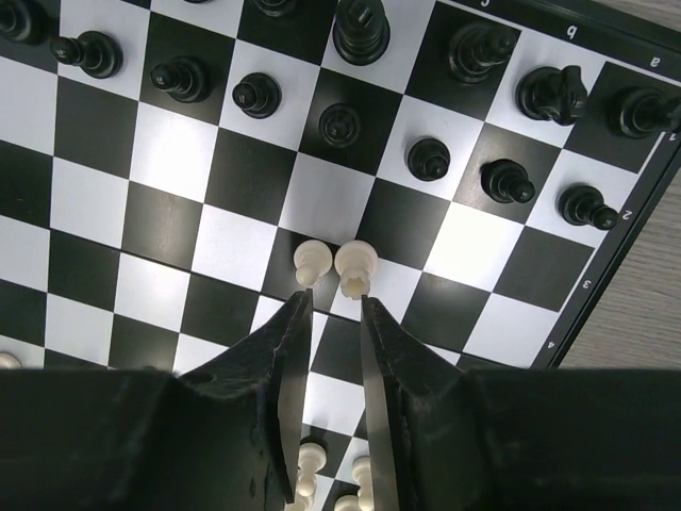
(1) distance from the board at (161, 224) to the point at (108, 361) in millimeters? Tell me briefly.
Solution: Straight line: 80 millimetres.
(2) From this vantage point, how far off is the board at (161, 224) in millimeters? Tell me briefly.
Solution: Roughly 174 millimetres.
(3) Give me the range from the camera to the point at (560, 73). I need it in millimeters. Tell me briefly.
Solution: 134 millimetres, roughly.
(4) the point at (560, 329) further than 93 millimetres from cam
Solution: Yes
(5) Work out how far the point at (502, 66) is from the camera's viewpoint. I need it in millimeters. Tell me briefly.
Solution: Looks like 146 millimetres.
